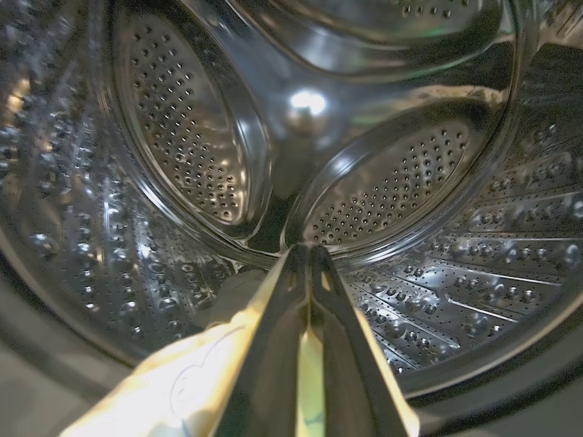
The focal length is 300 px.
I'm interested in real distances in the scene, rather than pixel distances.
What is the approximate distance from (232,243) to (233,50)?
0.24 m

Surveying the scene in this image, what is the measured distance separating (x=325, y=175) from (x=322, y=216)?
6.7cm

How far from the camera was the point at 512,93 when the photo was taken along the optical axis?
318mm

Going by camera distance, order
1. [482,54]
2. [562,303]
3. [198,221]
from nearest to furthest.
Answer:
[562,303]
[482,54]
[198,221]

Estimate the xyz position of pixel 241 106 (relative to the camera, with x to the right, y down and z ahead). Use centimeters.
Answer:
(-5.9, -13.2, 35.2)

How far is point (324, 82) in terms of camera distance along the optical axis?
337mm

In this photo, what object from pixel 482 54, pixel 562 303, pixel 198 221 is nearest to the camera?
pixel 562 303

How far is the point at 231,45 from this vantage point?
309 mm

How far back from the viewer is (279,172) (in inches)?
15.31

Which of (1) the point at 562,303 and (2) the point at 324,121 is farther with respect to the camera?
(2) the point at 324,121

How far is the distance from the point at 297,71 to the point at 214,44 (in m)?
0.09

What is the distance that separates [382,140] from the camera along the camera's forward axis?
1.218 feet

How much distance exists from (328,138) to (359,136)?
0.132 feet

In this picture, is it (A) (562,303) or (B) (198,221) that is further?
(B) (198,221)

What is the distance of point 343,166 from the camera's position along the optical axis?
390mm

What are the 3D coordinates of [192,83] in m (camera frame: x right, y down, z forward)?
(-0.113, -0.154, 0.341)

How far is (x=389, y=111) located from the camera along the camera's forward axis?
1.151 ft

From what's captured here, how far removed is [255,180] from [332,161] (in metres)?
0.10

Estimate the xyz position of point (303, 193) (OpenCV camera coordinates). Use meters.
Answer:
(0.017, -0.033, 0.407)

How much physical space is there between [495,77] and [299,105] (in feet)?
0.75

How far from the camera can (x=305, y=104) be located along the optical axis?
34.6 centimetres

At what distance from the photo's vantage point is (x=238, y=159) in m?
0.40
